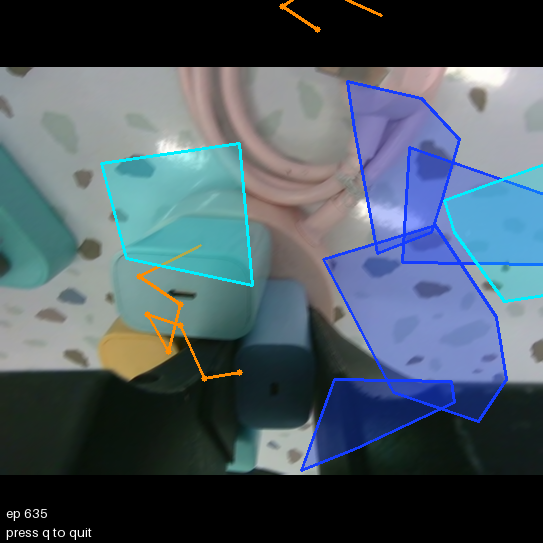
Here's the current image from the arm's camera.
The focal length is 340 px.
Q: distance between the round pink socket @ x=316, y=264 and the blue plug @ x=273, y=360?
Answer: 5.7 centimeters.
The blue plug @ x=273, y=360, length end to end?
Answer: 5.8 centimeters.
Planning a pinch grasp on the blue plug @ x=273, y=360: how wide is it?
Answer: 2.1 centimeters.
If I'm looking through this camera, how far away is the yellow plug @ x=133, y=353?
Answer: 10.9 centimeters.
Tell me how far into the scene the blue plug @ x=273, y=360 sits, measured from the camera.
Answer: 10.0 centimeters.
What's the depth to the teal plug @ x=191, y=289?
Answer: 9.6 centimeters.
